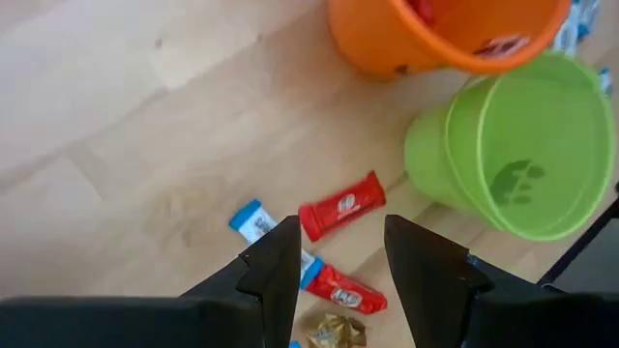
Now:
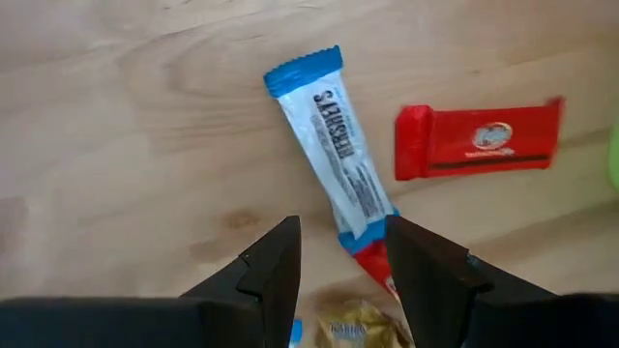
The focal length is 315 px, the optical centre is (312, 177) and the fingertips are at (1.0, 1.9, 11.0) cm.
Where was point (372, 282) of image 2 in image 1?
[326, 301]
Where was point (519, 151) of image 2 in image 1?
[363, 204]
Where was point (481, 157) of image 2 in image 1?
[346, 215]
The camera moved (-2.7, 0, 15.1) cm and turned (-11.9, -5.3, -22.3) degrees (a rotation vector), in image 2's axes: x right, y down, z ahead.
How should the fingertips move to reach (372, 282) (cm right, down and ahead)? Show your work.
Same point in image 1: (326, 301)
Lens distortion: small
Without the rotation = (326, 301) rotated by (11.9, 5.3, 22.3) degrees = (320, 234)
Shift in x = 320 - 372 = -52 px
Pixels from centre = 320 - 312 = 8 px
Depth = (focal length * move right - pixels from centre * move ahead) / shift = (315 * (-2.7) - 8 * 15.1) / (-52) = (-850.5 - 120.8) / (-52) = -971.3 / (-52) = 18.7 cm
Right of the camera = (x - centre x) * depth / focal length = (372 - 312) * 18.7 / 315 = 3.6 cm
Down from the camera = (y - centre y) * depth / focal length = (282 - 177) * 18.7 / 315 = 6.2 cm
From the fingertips = (right, down, depth) - fingertips = (3.6, 6.2, 18.7) - (1.0, 1.9, 11.0) = (2.6, 4.3, 7.7) cm
Between the fingers? no
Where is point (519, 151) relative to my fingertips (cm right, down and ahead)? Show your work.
Same point in image 1: (363, 204)
Lens distortion: small
Without the rotation = (363, 204) rotated by (11.9, 5.3, 22.3) degrees = (391, 163)
Shift in x = 391 - 519 = -128 px
Pixels from centre = 391 - 312 = 79 px
Depth = (focal length * move right - pixels from centre * move ahead) / shift = (315 * (-2.7) - 79 * 15.1) / (-128) = (-850.5 - 1192.9) / (-128) = -2043.4 / (-128) = 16.0 cm
Right of the camera ~ 10.7 cm
Down from the camera ~ -1.3 cm
From the fingertips = (right, down, depth) - fingertips = (10.7, -1.3, 16.0) - (1.0, 1.9, 11.0) = (9.7, -3.2, 5.0) cm
Between the fingers? no
